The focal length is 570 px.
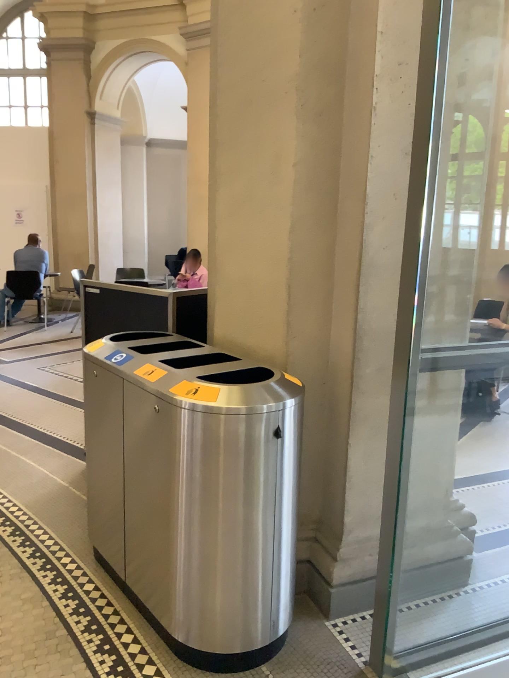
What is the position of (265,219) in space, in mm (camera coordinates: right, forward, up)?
(39, 2328, 482)

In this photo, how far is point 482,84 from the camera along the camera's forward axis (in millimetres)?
2146

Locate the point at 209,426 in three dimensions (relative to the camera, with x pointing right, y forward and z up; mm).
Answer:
(-146, 1791, -283)

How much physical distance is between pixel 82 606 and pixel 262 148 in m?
1.99

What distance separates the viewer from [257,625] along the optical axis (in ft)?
6.40

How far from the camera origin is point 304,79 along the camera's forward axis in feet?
6.86

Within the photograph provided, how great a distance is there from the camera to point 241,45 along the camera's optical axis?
233 cm

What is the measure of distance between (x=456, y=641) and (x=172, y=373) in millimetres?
1493

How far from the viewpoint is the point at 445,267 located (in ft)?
7.52

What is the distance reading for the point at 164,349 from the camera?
2406 mm

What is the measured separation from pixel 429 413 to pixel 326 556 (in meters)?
0.74

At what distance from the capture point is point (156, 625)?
2.19 metres

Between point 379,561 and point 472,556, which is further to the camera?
point 472,556

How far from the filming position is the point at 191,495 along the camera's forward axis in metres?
1.85

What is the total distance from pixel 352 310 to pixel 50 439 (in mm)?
2661

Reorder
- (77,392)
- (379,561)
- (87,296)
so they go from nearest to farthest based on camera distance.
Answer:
(379,561), (87,296), (77,392)

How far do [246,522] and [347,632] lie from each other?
0.74 meters

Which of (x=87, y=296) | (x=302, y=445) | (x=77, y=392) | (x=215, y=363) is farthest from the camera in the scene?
(x=77, y=392)

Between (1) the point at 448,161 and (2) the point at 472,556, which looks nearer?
(1) the point at 448,161

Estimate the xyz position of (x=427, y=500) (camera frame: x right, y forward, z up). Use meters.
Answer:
(0.75, 2.48, -0.72)

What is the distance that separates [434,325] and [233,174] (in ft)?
3.52

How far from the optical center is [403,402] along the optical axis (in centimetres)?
178

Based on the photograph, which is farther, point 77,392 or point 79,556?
point 77,392
